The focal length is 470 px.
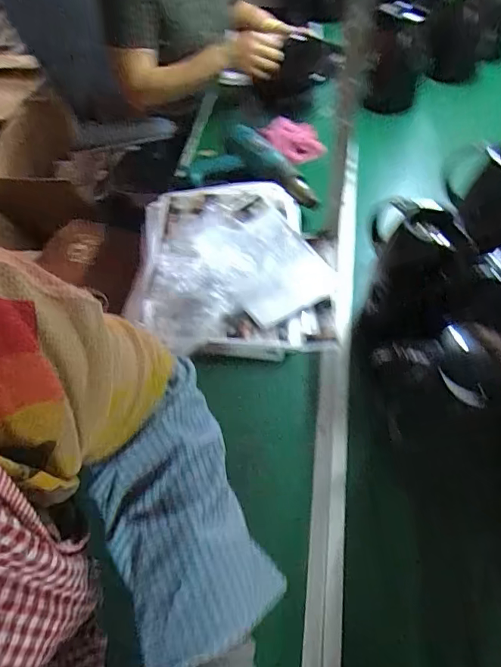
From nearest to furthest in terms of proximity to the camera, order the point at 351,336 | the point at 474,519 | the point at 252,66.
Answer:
the point at 474,519
the point at 351,336
the point at 252,66

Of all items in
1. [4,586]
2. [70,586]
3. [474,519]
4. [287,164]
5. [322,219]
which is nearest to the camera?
[4,586]

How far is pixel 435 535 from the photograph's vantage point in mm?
555

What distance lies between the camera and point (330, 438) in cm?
62.8

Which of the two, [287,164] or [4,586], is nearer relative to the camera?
[4,586]

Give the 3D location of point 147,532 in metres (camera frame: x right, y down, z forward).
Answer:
(-0.071, 0.138, 0.326)

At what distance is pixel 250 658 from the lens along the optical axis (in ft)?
0.993

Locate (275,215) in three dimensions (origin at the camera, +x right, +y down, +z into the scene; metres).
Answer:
(0.045, -0.214, 0.855)

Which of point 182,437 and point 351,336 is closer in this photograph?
point 182,437

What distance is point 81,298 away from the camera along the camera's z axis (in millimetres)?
302

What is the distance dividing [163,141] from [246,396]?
842 millimetres

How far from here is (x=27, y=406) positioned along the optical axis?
250 millimetres

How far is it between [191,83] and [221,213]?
18.39 inches

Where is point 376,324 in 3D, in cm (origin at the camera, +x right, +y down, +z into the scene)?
(20.0, -1.4, 74.8)

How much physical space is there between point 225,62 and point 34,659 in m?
1.172

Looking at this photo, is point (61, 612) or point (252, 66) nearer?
point (61, 612)

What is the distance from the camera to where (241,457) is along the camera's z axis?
627 millimetres

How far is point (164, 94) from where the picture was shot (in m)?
1.107

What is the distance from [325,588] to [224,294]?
0.422 meters

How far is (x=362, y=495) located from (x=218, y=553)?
32.5cm

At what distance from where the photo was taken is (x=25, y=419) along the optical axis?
0.251 m

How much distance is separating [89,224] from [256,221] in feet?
2.457

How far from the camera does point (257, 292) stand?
729 millimetres
